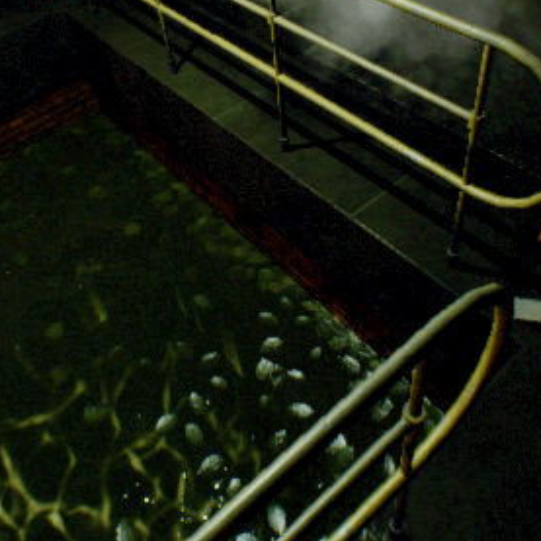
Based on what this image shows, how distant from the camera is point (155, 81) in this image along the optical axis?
4.49 metres

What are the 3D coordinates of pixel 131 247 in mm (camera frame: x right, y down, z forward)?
(-1768, -349, 7853)

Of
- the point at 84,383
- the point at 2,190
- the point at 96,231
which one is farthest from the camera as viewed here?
the point at 84,383

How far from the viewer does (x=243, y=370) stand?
24.8 ft

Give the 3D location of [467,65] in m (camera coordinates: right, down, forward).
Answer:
(1.27, -1.35, 3.96)

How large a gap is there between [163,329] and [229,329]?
1788 millimetres

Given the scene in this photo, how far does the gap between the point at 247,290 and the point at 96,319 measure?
3226mm

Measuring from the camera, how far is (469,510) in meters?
2.54

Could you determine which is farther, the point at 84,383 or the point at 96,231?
the point at 84,383

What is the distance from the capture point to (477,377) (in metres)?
2.04

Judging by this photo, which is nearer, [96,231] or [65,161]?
[65,161]

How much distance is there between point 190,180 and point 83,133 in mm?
1485

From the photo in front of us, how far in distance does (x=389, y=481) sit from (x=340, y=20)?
3.47m

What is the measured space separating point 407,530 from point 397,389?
1.69 metres

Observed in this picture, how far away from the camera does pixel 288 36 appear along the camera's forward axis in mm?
4439

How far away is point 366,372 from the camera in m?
4.25

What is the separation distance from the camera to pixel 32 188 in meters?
6.31

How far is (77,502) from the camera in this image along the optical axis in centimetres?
774

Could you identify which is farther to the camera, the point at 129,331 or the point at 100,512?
the point at 129,331

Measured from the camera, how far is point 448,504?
2.56 meters

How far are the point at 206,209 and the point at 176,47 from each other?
4.48 ft

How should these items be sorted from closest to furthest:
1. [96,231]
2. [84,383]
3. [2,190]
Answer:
[2,190], [96,231], [84,383]

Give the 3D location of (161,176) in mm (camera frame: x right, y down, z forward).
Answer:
(-1001, -876, 5533)
